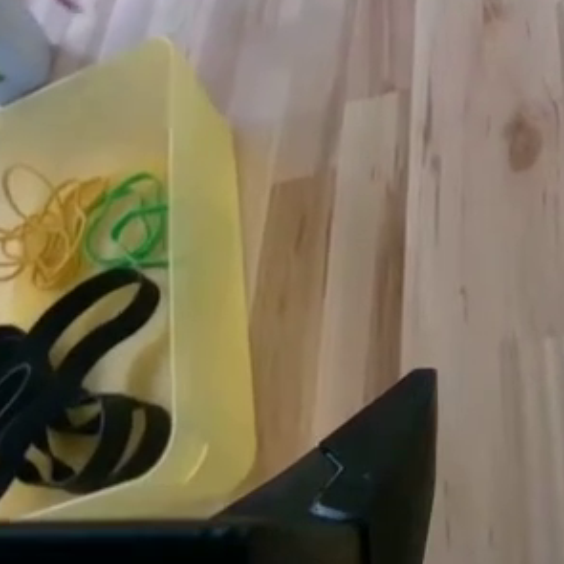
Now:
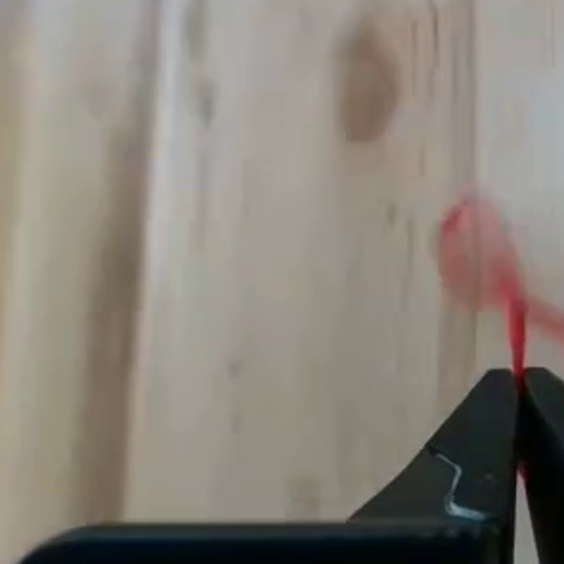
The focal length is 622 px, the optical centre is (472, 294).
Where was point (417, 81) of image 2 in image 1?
[550, 136]
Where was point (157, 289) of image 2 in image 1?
[414, 257]
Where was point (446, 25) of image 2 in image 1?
[562, 109]
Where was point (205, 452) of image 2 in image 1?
[447, 336]
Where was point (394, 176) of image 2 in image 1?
[543, 181]
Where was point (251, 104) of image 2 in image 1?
[461, 161]
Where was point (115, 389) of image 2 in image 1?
[392, 312]
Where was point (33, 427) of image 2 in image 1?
[344, 340]
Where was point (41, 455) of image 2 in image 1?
[349, 355]
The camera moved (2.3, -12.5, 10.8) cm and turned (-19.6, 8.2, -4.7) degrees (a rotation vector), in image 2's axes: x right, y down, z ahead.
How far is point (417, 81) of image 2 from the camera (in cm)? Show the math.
Match in image 1: (550, 136)
Lens distortion: small
With the camera's turn undone = (550, 136) rotated by (19.6, -8.2, 4.7) degrees = (489, -115)
Disparity in y = -115 − 81 = -196 px
Pixels from centre = -115 − 294 = -409 px
Depth = (focal length × move down − pixels from centre × move ahead) / disparity = (622 × (-12.5) − (-409) × 10.8) / (-196) = (-7775 − (-4417.2)) / (-196) = -3357.8 / (-196) = 17.1 cm
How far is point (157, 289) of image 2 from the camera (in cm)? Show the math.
Match in image 1: (414, 257)
Lens distortion: small
With the camera's turn undone = (414, 257) rotated by (19.6, -8.2, 4.7) degrees = (325, 16)
Disparity in y = 16 − 289 = -273 px
Pixels from centre = 16 − 294 = -278 px
Depth = (focal length × move down − pixels from centre × move ahead) / disparity = (622 × (-12.5) − (-278) × 10.8) / (-273) = (-7775 − (-3002.4)) / (-273) = -4772.6 / (-273) = 17.5 cm
